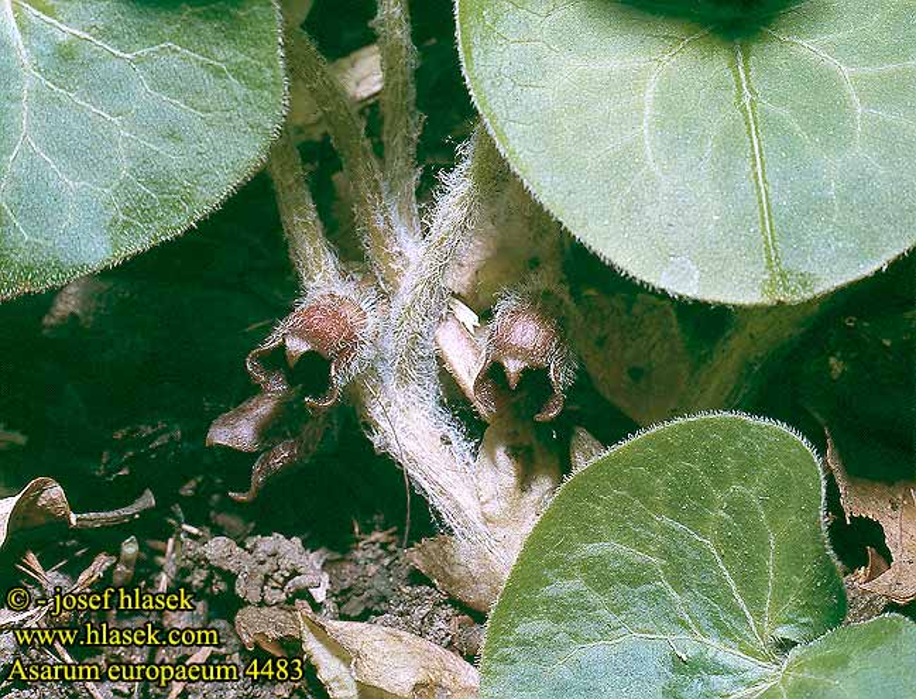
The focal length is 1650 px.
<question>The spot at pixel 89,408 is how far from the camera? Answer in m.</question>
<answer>The camera is 0.202 m from the spot at pixel 89,408.</answer>
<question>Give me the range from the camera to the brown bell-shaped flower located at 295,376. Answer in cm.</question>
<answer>Looks like 19.2 cm.</answer>
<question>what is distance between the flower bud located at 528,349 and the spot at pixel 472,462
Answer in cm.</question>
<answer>1.8 cm</answer>
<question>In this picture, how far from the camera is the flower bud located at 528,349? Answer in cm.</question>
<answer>Its depth is about 18.6 cm.</answer>
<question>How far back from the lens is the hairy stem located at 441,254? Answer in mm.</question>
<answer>Roughly 193 mm.</answer>
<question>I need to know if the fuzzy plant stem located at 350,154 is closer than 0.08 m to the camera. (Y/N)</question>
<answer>N</answer>
